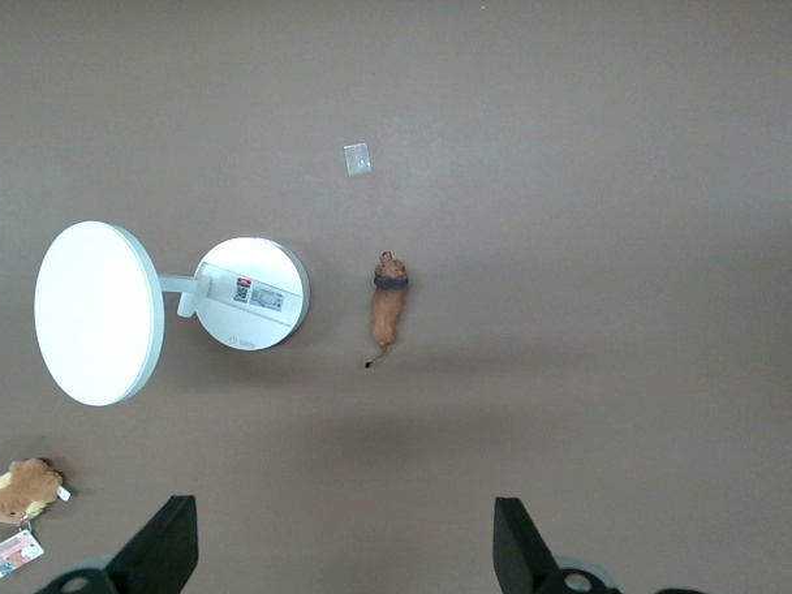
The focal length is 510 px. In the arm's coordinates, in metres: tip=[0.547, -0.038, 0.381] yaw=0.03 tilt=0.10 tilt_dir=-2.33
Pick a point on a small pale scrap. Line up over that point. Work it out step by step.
Small pale scrap: at (358, 156)
Where the gripper would land: (394, 321)
Offset right in the picture ≈ -0.035 m
Offset up in the picture ≈ 0.171 m
Picture right, in the arm's axes = (cos(yaw), sin(yaw)) = (cos(0.03), sin(0.03)) = (1.000, 0.030)
Picture up, in the arm's axes = (-sin(yaw), cos(yaw)) = (-0.030, 1.000)
Move = offset right · picture right + offset up · picture up = -0.035 · (1.000, 0.030) + 0.171 · (-0.030, 1.000) = (-0.040, 0.170) m
Goal = tip + move = (0.547, -0.038) + (-0.040, 0.170) = (0.507, 0.132) m
Distance to move = √((-0.040)² + 0.170²) = 0.175 m
Lined up before the move (within 0.02 m)? 0.175 ≥ 0.02, so no
